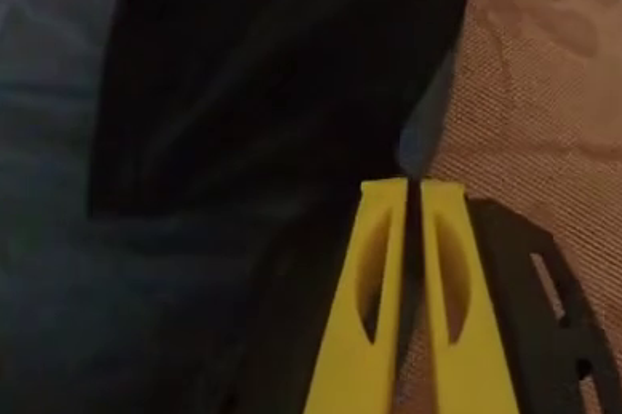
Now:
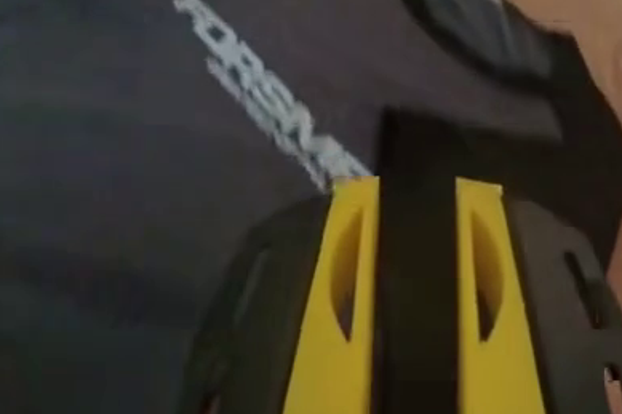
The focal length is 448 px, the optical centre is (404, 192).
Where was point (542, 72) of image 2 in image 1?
out of view
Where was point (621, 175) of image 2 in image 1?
out of view
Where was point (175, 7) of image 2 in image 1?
out of view
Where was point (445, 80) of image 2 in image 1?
out of view
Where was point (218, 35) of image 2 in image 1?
out of view
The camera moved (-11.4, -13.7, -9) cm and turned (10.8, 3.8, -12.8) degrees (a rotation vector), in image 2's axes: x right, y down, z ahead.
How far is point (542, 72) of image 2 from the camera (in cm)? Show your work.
Match in image 1: out of view, so can't triangulate
Estimated depth ≈ 44.4 cm
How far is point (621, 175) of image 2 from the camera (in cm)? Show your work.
Match in image 1: out of view, so can't triangulate
Estimated depth ≈ 41.5 cm
